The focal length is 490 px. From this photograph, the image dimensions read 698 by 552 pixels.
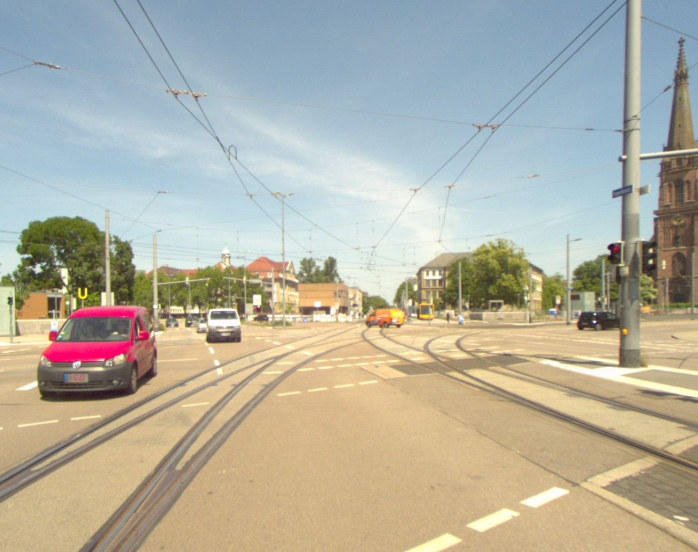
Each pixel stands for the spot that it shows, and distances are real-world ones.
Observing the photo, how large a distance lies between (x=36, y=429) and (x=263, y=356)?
1190 centimetres

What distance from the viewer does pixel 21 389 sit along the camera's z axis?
33.4ft

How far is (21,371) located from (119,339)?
560cm

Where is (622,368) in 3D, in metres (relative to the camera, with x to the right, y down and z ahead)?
(6.72, 2.40, 12.98)

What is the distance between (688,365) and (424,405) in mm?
10264

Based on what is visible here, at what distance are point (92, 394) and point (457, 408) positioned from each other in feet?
21.5

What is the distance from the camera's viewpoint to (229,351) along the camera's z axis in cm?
2068

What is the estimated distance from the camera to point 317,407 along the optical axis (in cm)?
859

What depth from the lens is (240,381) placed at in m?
11.8

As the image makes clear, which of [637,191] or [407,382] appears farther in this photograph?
[637,191]

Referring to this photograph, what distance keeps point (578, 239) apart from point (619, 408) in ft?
153

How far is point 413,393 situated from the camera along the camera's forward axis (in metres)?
9.65

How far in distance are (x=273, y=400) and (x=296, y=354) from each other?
9.99 metres

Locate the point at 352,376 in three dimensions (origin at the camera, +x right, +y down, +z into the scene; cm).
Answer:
(-2, 263, 1249)

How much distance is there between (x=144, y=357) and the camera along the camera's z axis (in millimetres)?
10293

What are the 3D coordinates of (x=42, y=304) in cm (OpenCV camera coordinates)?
(-4417, 406, 6519)

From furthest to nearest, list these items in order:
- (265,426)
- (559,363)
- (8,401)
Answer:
(559,363), (8,401), (265,426)

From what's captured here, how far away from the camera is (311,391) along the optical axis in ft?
33.6

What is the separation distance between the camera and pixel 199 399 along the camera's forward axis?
30.8ft

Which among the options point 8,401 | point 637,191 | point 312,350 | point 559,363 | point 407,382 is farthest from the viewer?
point 312,350

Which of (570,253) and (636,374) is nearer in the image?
(636,374)

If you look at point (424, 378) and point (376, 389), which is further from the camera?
point (424, 378)

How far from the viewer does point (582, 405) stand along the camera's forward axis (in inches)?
342
